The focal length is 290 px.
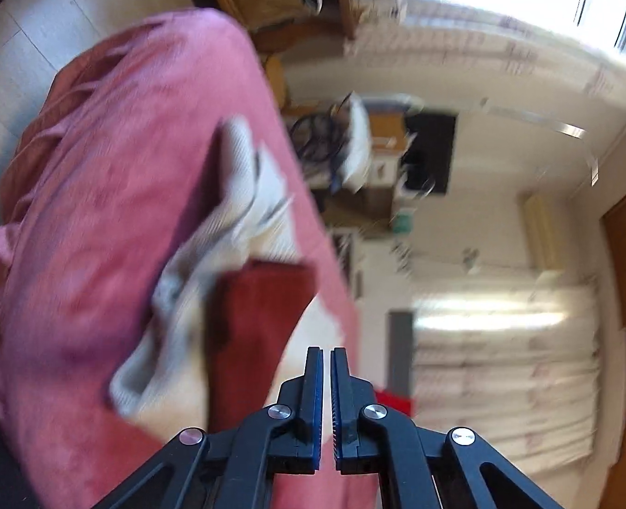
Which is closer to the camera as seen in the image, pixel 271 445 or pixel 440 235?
pixel 271 445

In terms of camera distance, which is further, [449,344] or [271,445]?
[449,344]

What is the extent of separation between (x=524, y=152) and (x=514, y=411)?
75.07 inches

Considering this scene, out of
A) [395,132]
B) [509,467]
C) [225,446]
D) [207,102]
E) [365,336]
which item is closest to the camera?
[509,467]

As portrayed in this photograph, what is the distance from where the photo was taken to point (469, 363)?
1647 millimetres

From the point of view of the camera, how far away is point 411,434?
2.36 inches

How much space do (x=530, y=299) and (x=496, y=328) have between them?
38.5 centimetres

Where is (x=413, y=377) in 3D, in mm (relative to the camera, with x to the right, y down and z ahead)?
(671, 818, 1686)

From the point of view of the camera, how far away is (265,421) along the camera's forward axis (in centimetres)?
6.8

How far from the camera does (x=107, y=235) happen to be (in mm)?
106

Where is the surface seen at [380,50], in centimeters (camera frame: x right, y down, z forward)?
(31.1, -100.6, 109.5)

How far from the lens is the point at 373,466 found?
5.9 centimetres

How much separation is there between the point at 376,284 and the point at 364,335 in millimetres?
357

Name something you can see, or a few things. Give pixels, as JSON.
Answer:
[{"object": "cream knit", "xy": [213, 254]}]

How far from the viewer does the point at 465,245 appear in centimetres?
193.0

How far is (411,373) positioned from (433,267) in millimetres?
764

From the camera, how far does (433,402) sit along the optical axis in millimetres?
1601

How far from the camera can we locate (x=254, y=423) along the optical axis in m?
0.067
